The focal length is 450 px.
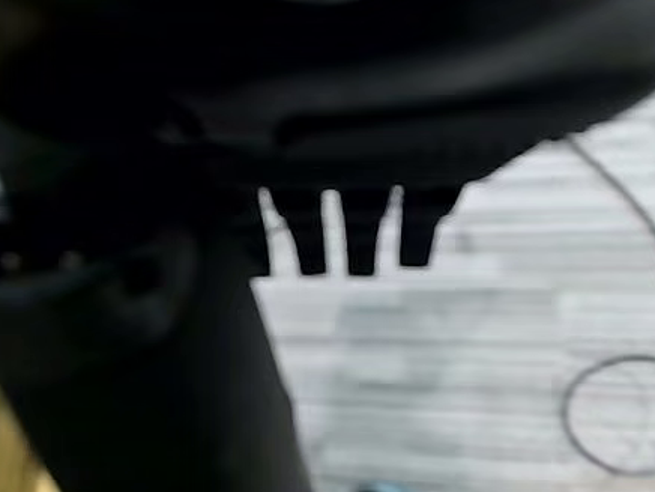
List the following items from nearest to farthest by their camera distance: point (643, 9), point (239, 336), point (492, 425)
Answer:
point (643, 9) → point (239, 336) → point (492, 425)

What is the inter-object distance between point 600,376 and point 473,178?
60.2cm

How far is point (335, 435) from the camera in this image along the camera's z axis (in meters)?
0.585

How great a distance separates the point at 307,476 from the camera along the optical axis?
9.8 centimetres

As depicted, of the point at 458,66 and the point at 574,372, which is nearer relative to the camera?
the point at 458,66

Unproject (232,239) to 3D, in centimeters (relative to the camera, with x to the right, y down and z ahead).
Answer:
(-1.5, -0.1, 7.4)

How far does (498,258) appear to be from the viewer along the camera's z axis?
63.5cm

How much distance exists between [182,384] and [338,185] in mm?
37

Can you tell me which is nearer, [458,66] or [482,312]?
[458,66]

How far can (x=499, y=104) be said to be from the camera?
52mm

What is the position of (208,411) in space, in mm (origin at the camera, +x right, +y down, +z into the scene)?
(-19, 26, 71)

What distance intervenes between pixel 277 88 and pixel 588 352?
2.066ft

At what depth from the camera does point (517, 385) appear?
1.838 feet

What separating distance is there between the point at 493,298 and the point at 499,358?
0.084 metres

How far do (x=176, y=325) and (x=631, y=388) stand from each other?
0.634m

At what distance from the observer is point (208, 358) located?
6.9 centimetres

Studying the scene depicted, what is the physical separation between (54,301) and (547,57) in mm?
64

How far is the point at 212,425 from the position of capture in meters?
0.072

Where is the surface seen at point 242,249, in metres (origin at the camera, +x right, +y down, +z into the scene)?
(-0.014, 0.001, 0.077)

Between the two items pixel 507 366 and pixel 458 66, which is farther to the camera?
pixel 507 366

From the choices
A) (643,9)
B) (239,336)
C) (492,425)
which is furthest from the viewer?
(492,425)

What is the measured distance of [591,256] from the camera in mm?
603

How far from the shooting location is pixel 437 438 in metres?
0.556
